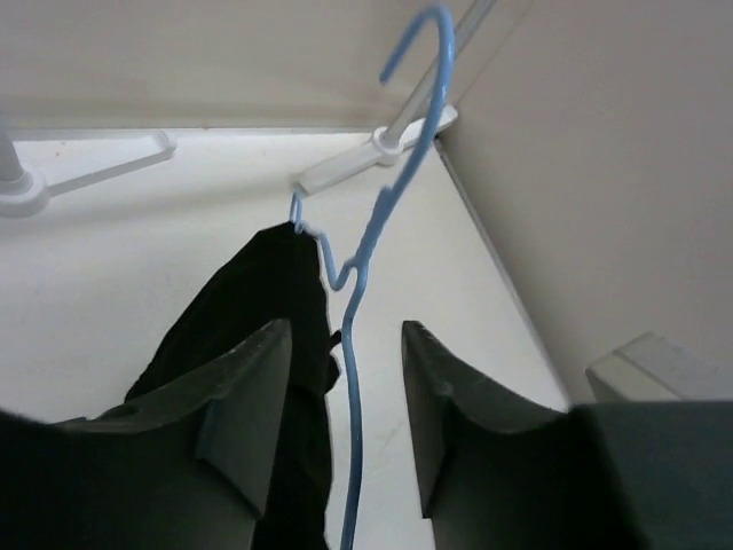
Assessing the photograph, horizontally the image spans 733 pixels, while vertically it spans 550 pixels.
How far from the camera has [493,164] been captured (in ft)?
2.580

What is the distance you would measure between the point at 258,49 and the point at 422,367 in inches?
22.42

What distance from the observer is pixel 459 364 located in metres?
0.103

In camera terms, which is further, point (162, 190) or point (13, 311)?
point (162, 190)

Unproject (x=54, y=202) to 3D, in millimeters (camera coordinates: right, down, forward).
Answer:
(-359, -90, 504)

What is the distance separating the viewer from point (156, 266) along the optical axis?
0.521 meters

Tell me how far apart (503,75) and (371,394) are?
555mm

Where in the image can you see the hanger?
(364, 258)

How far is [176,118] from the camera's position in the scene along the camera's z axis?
2.012 feet

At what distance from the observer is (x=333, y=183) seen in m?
0.679

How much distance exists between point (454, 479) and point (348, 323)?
1.644 ft

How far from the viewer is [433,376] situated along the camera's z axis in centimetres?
9.7

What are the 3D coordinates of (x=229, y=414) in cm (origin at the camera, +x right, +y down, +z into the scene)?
(-2.7, 2.5, 8.5)

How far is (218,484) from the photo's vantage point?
0.259 ft

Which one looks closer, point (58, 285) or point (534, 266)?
point (58, 285)

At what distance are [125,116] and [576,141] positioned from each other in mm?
623

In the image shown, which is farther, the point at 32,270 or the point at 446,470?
the point at 32,270

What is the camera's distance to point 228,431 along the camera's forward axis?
3.32 inches
